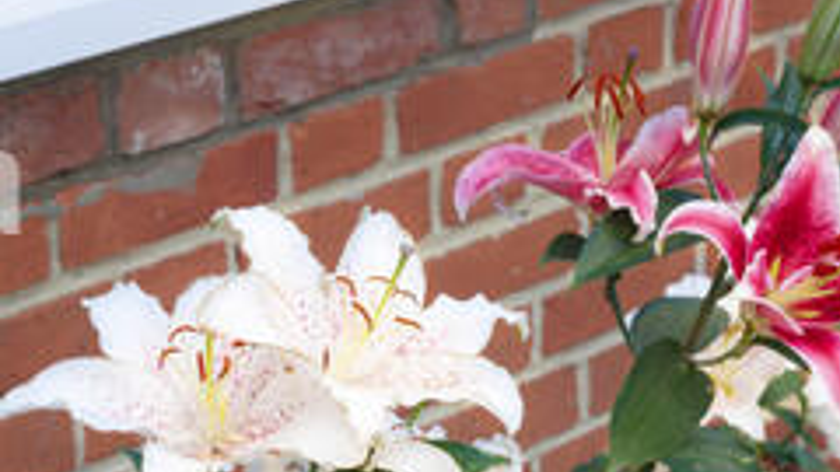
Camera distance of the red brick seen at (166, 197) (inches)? about 95 in
